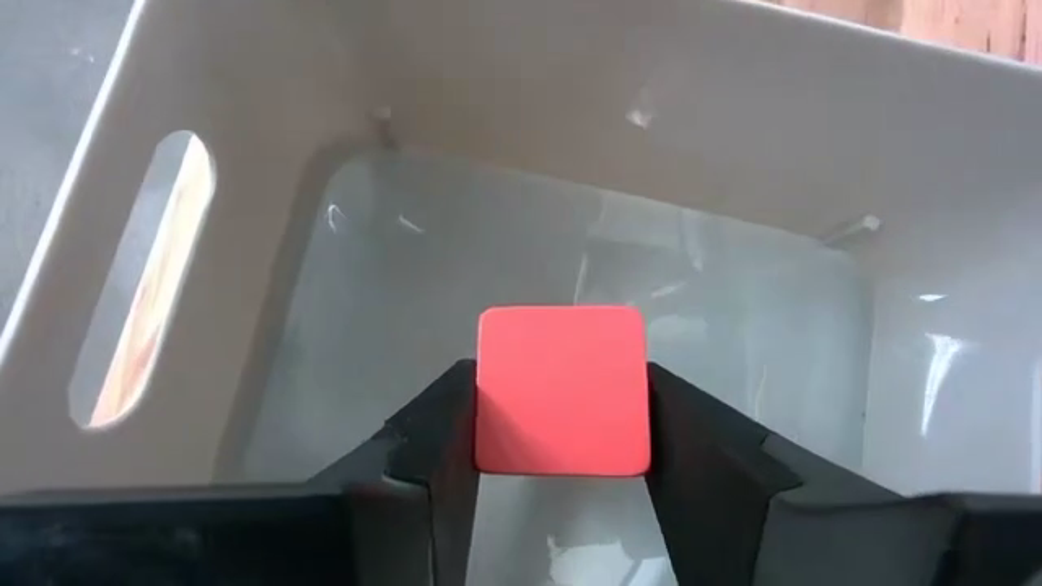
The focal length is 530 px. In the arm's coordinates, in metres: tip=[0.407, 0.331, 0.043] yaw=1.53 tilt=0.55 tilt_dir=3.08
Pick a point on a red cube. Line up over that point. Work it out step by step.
Red cube: pixel (560, 391)
Where the gripper would land: (573, 390)
Error right in the picture ≈ -0.004 m
Error up in the picture ≈ -0.001 m
Picture right, in the arm's axes = (cos(yaw), sin(yaw)) = (cos(1.53), sin(1.53)) = (0.041, 0.999)
Picture up, in the arm's axes = (-sin(yaw), cos(yaw)) = (-0.999, 0.041)
Move = error right × picture right + error up × picture up = -0.004 × (0.041, 0.999) + (-0.001) × (-0.999, 0.041) = (0.001, -0.004) m
New position = tip + move = (0.407, 0.331) + (0.001, -0.004) = (0.408, 0.327) m
Length of the move = √(0.001² + (-0.004)²) = 0.004 m
Lined up before moving (within 0.02 m)? 0.004 < 0.02, so yes
